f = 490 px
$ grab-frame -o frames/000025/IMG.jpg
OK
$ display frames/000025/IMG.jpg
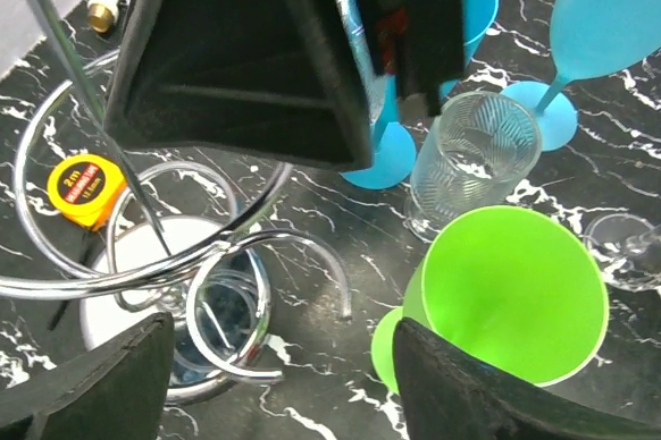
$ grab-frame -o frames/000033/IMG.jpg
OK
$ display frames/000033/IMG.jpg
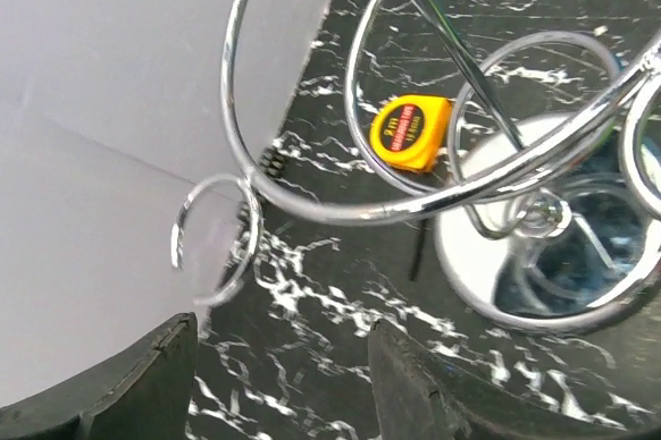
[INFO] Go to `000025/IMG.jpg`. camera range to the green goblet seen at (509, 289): 0.267 metres
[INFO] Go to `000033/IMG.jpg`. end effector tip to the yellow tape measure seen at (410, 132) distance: 0.278 metres
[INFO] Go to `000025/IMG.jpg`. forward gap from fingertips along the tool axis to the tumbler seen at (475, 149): 0.201 metres
